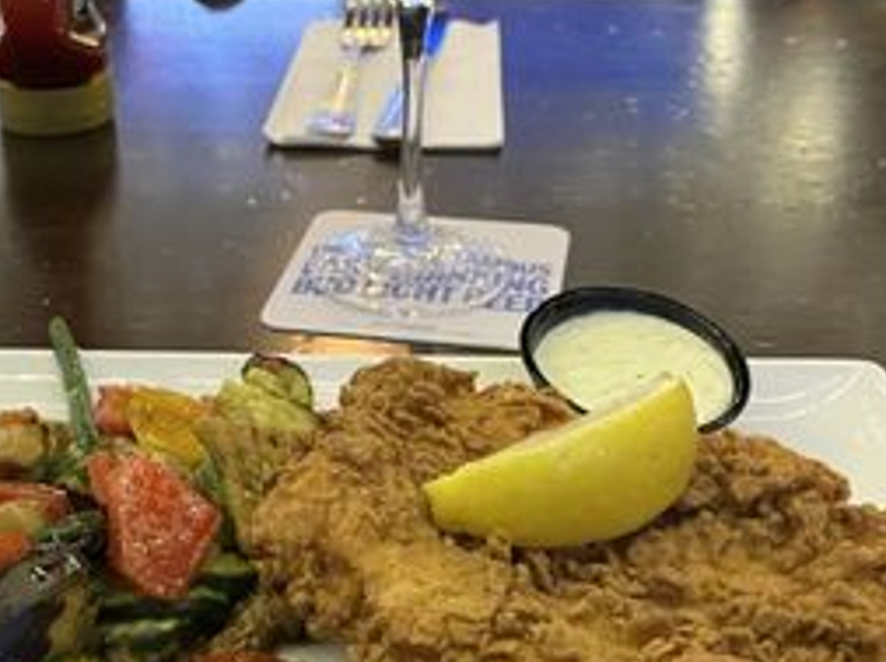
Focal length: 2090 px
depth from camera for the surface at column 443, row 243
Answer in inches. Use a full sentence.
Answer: The distance from the camera to the surface at column 443, row 243 comes out to 27.9 inches.
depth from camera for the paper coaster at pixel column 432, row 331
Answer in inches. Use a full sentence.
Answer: The distance from the camera to the paper coaster at pixel column 432, row 331 comes out to 25.9 inches.
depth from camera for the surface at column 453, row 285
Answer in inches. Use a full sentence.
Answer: The distance from the camera to the surface at column 453, row 285 comes out to 26.8 inches.
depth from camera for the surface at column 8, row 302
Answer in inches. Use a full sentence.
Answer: The distance from the camera to the surface at column 8, row 302 comes out to 26.5 inches.
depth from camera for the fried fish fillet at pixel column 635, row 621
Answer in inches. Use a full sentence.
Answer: The distance from the camera to the fried fish fillet at pixel column 635, row 621 comes out to 19.4 inches.
